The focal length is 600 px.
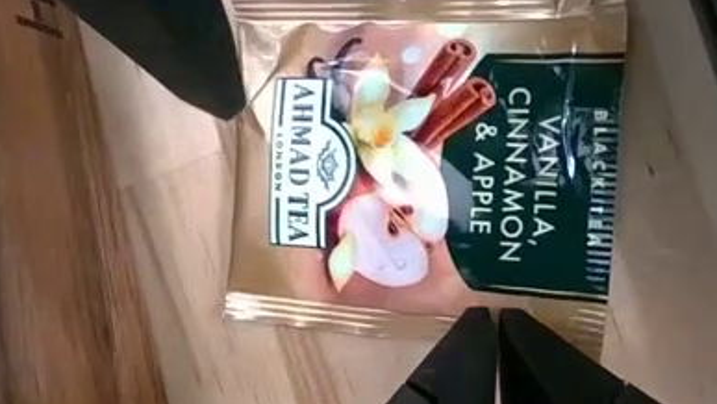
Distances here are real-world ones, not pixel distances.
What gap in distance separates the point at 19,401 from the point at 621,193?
0.108 metres

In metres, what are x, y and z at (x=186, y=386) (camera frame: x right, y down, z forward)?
(-0.036, 0.040, 0.133)

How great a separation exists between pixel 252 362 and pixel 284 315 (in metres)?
0.013

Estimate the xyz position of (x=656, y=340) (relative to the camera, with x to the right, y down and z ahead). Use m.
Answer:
(0.051, 0.024, 0.096)

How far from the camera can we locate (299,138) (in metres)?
0.120

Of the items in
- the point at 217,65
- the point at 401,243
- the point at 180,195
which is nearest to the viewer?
the point at 217,65

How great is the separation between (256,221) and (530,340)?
0.062 m

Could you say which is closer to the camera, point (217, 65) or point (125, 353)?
point (217, 65)

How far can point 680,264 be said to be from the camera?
0.095 meters

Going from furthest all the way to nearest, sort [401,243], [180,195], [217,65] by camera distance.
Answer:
[180,195]
[401,243]
[217,65]

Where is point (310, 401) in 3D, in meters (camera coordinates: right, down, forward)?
(-0.009, 0.040, 0.121)

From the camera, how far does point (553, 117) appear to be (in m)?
0.101

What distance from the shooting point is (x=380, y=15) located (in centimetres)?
11.6

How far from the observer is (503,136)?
10.4cm

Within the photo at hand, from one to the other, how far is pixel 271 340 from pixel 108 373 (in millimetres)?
32

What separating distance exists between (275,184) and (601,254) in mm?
63

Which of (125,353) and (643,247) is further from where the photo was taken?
(125,353)

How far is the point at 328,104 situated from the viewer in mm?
118

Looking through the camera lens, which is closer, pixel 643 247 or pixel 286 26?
pixel 643 247

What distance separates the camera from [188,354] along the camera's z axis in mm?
133

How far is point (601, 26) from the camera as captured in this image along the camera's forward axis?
0.100 metres

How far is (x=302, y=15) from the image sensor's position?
0.123 metres

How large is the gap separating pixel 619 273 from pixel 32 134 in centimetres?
11.4
